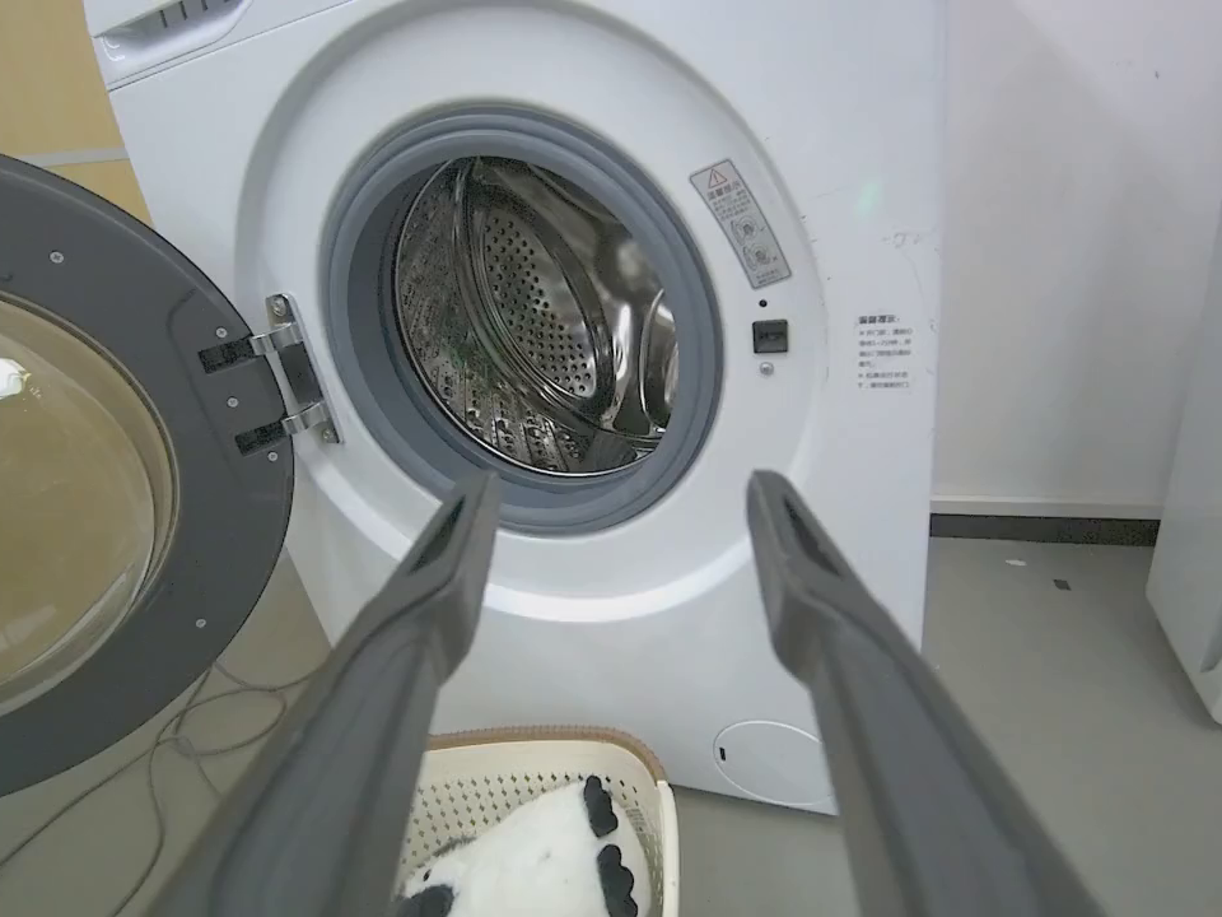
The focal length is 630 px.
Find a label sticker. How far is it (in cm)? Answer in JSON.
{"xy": [718, 180], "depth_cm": 37.6}
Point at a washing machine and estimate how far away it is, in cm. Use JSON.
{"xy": [537, 252], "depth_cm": 79.0}
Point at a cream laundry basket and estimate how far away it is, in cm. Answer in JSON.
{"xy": [491, 768], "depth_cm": 57.0}
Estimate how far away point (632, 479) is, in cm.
49.1
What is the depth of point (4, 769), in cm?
44.8
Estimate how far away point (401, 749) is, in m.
0.07
